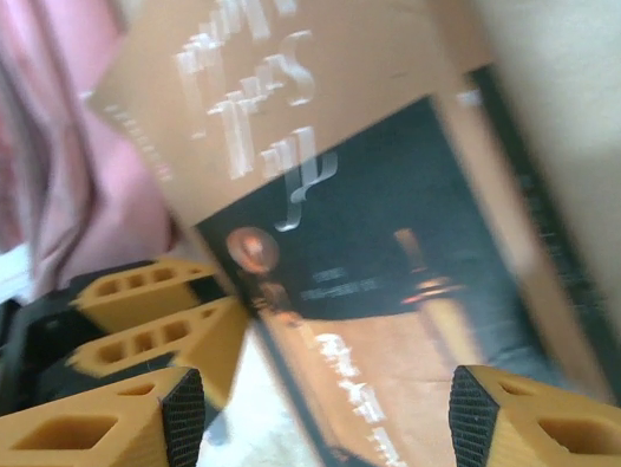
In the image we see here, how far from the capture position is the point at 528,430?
0.216 feet

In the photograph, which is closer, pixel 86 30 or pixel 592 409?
pixel 592 409

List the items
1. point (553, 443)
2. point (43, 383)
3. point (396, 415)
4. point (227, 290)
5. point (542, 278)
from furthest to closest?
point (227, 290) > point (43, 383) > point (396, 415) > point (542, 278) > point (553, 443)

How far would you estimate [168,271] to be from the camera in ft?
0.700

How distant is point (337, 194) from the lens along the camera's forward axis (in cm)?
11.8

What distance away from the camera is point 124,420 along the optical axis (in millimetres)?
71

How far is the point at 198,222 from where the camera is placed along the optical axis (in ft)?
0.612

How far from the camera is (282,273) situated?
156 millimetres

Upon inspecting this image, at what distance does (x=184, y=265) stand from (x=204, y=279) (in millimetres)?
15

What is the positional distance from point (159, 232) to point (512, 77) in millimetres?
196

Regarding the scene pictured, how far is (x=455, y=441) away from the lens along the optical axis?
93 mm

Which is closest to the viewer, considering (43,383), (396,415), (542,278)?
(542,278)

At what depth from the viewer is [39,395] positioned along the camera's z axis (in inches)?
6.56

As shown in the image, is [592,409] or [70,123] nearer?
[592,409]

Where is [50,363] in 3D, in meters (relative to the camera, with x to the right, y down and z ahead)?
(-0.103, 0.051, 0.188)

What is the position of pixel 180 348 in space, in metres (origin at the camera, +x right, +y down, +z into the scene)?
(-0.047, 0.041, 0.171)

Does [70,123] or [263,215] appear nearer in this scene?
[263,215]

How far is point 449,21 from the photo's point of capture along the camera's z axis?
0.086 meters

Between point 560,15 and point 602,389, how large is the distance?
0.077 metres

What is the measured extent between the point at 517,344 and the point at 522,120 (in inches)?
1.92

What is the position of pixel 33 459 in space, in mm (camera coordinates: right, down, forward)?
(-36, 29, 62)

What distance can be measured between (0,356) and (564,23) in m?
0.220

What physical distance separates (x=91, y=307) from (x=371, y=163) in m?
0.144
